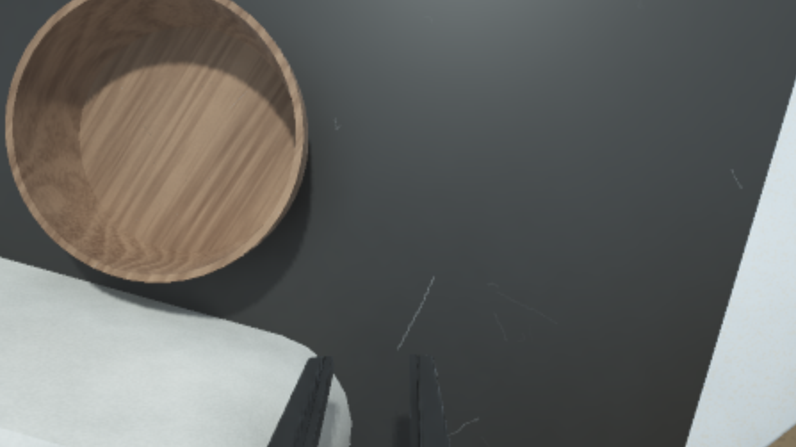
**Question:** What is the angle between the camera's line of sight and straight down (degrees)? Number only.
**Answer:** 4

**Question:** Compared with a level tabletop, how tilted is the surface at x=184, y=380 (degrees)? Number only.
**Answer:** 90

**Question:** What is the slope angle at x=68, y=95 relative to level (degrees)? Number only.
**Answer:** 74

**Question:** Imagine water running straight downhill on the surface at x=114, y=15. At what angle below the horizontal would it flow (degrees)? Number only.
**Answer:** 80

